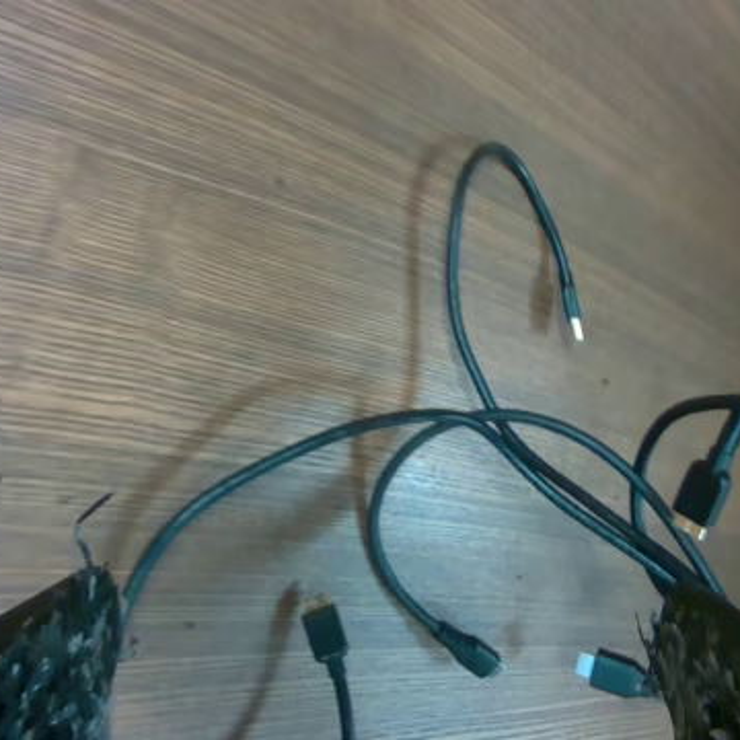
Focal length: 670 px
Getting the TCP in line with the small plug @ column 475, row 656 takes 4.1 cm to the right and 21.2 cm down.
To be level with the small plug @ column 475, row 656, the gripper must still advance 17.4 cm.
